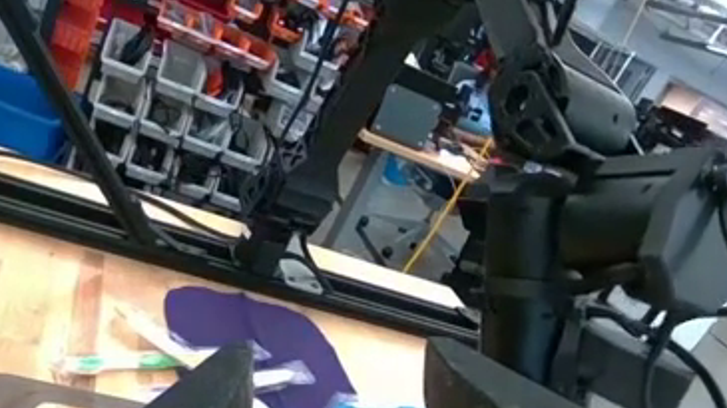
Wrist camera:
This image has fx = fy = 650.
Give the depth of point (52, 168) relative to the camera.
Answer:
~74.6 centimetres
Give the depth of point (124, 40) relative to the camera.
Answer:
~215.6 centimetres
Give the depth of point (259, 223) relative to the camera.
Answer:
~71.8 centimetres
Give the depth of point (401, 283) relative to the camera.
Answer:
~94.4 centimetres
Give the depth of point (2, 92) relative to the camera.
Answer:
~216.9 centimetres
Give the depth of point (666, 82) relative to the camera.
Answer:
~561.6 centimetres
